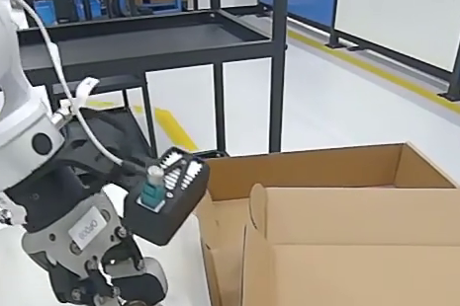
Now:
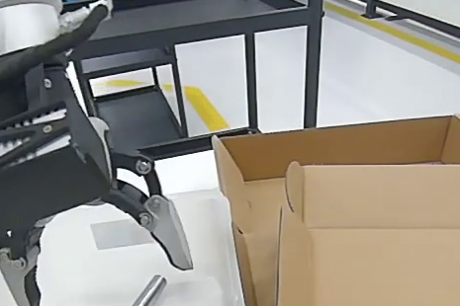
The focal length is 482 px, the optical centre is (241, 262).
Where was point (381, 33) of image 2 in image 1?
[343, 62]
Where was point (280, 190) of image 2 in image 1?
[245, 209]
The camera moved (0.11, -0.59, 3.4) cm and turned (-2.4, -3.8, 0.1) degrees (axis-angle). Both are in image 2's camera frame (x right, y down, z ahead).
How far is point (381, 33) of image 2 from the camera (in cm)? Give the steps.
In image 1: (343, 62)
Lens distortion: too large to triangulate
Estimated depth ≈ 275.5 cm
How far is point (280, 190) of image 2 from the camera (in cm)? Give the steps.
In image 1: (245, 209)
Lens distortion: small
Corrected for the turn = (245, 209) rotated by (2.4, 3.8, -0.1) degrees = (277, 188)
Shift in x = 277 - 280 = -3 px, too small to triangulate
Estimated depth ≈ 60.3 cm
